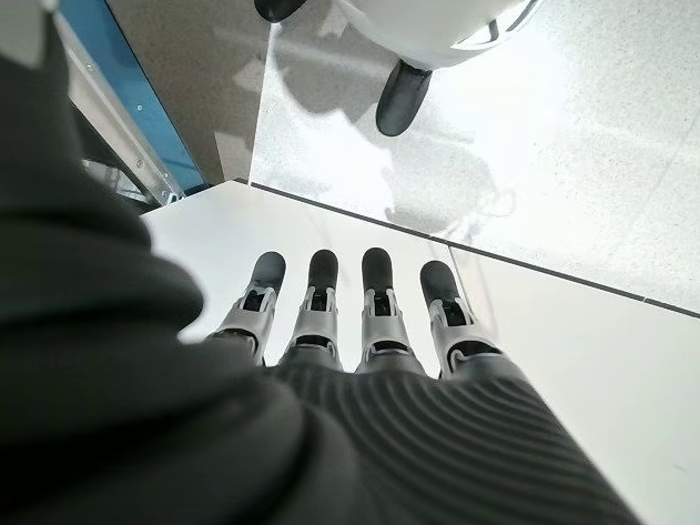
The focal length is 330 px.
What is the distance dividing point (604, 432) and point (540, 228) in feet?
1.44

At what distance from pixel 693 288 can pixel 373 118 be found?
0.67 meters

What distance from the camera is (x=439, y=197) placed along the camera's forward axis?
64.9 cm

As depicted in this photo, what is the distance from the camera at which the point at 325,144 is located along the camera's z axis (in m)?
0.64

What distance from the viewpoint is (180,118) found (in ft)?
2.12

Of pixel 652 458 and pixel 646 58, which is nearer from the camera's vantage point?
pixel 652 458

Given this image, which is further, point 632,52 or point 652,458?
point 632,52

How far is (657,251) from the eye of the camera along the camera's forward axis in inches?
24.83

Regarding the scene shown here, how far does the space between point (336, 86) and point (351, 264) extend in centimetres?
35.2

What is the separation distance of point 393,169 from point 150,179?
41.5 centimetres

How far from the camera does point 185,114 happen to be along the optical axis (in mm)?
643

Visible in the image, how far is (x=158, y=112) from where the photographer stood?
0.36 metres

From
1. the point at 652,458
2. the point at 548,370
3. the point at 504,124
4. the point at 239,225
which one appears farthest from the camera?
the point at 504,124

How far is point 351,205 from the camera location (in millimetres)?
672

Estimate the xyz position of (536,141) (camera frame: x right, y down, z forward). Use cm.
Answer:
(31.1, -20.3, 58.3)

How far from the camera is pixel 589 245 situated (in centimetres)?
64.4

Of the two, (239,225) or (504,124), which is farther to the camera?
(504,124)

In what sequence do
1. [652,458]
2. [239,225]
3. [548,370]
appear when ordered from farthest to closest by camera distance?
[239,225] > [548,370] > [652,458]

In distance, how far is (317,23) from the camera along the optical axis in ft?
1.80

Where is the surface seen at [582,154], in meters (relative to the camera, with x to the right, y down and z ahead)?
(0.384, -0.178, 0.580)

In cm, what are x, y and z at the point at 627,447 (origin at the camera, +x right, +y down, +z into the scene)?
(22.1, 14.8, 27.6)

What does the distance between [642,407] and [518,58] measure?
1.636 ft

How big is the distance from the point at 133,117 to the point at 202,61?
34.3 cm
